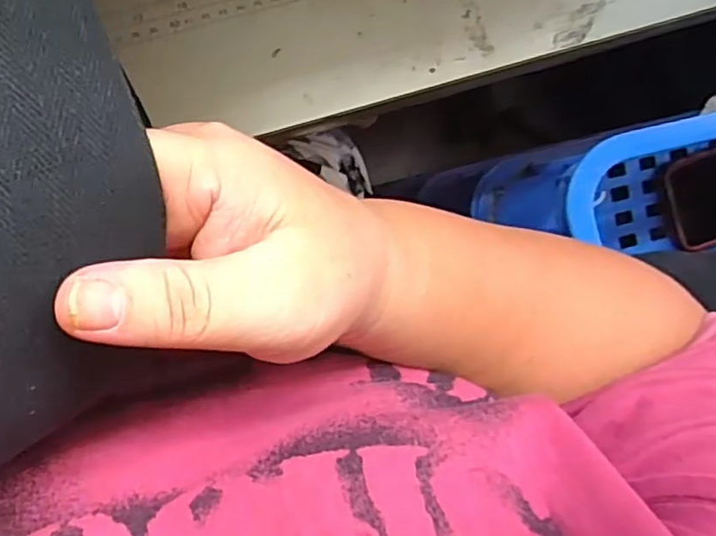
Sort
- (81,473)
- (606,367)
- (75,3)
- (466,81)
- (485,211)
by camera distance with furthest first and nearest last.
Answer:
(485,211) > (466,81) > (606,367) > (81,473) > (75,3)

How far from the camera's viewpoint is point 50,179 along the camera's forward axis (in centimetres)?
13.1

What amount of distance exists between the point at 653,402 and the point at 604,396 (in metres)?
0.016

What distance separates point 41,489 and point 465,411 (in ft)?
0.463

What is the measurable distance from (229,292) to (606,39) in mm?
322

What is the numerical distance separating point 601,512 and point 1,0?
0.216m

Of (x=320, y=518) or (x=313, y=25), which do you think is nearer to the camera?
(x=320, y=518)

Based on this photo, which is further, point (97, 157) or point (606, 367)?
point (606, 367)

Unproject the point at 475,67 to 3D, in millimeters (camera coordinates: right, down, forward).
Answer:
(63, -115, 373)

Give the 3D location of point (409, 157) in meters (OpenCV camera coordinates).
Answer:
(0.095, -0.236, 1.365)

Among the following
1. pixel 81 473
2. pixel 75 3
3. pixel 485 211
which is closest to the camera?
pixel 75 3

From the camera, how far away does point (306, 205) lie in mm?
170

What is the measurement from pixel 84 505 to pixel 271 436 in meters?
0.064

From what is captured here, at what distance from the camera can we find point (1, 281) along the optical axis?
127 mm

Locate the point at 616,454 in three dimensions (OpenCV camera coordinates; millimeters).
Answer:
(85, 63, 253)

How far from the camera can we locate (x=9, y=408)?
5.58 inches

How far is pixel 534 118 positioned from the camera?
1.087 meters

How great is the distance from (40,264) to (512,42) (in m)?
0.316

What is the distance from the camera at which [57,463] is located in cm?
19.5

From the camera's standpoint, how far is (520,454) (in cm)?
22.7

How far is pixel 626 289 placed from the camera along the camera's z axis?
0.289 metres

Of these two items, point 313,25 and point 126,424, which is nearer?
point 126,424

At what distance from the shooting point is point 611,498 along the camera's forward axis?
216mm
